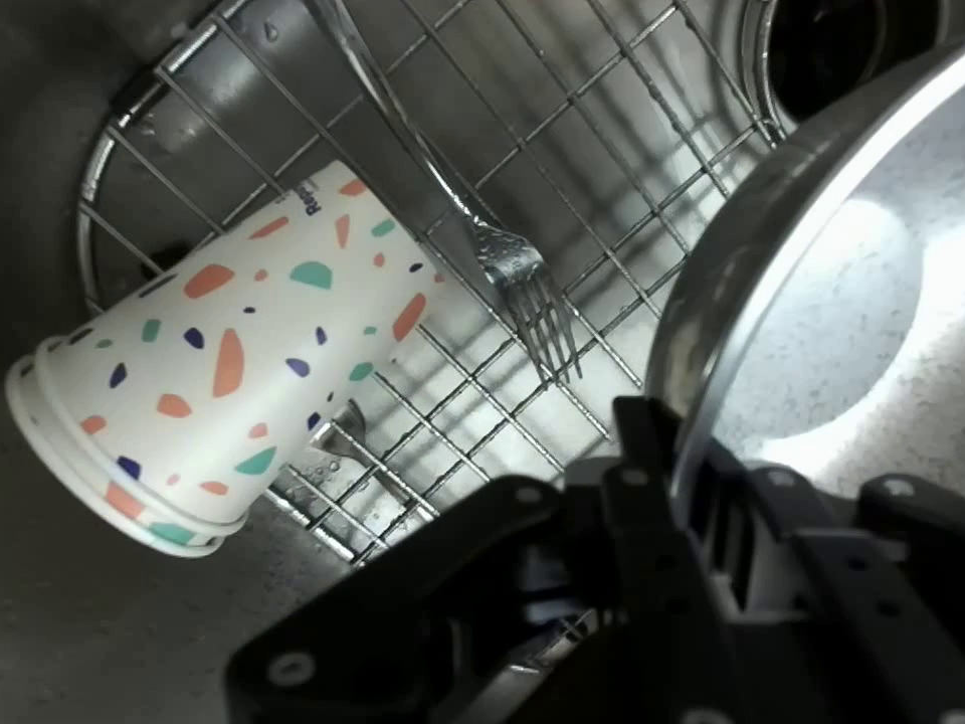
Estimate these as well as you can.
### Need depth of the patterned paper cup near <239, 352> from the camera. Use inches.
~8.6 in

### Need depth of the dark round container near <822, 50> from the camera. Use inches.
~11.0 in

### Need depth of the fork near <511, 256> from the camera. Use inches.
~11.9 in

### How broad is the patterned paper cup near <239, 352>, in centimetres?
~6.9 cm

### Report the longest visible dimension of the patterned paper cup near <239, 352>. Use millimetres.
~120 mm

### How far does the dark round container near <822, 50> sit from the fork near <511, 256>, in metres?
~0.142 m

